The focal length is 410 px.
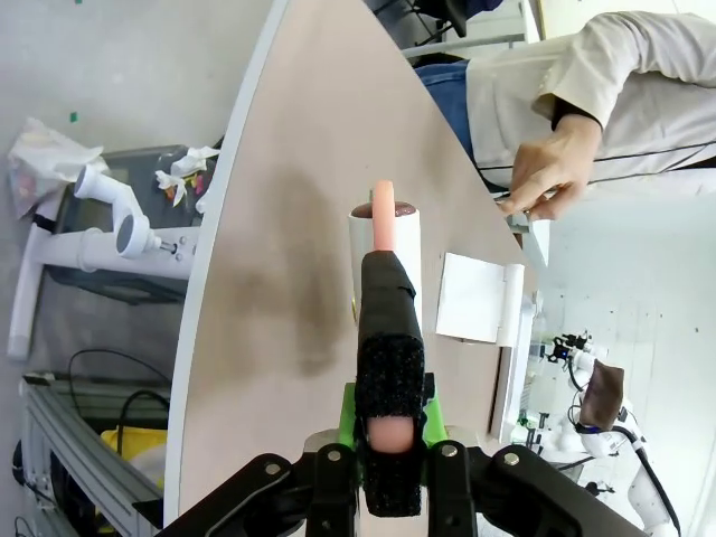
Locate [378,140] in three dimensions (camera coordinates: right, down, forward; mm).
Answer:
(18, -118, 344)

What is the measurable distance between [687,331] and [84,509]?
14.057ft

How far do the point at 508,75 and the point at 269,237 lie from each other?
0.615 metres

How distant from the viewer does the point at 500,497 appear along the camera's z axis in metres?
0.090

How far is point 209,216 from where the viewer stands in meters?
0.208

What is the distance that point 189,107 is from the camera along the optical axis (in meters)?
1.125

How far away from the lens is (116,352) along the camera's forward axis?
0.959 metres

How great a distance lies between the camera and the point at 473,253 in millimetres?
612

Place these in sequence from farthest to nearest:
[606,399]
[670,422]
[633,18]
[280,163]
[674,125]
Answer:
[670,422], [606,399], [674,125], [633,18], [280,163]

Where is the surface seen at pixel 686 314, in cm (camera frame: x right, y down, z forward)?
(306.3, 37.5, 290.4)

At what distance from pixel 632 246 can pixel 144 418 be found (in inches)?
160.91

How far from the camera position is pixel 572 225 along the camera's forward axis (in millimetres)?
3714

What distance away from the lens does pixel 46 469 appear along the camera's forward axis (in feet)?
2.045

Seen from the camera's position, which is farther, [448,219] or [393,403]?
[448,219]

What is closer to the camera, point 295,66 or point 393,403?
point 393,403

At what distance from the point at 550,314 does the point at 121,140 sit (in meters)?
3.818

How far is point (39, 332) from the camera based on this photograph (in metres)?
0.764
